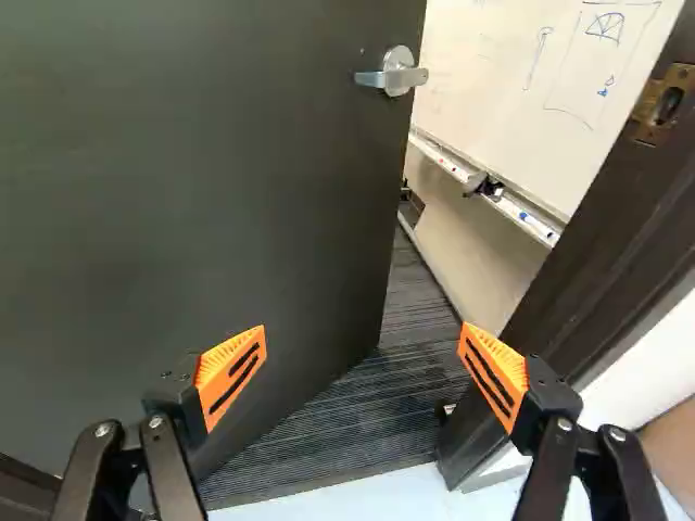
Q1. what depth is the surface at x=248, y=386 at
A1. 28.3 in

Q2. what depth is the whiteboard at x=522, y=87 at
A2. 29.7 in

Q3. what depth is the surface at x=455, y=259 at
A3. 53.9 in

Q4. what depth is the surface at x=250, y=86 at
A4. 14.7 in

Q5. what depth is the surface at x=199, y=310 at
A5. 20.4 in

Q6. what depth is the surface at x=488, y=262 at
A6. 44.2 in

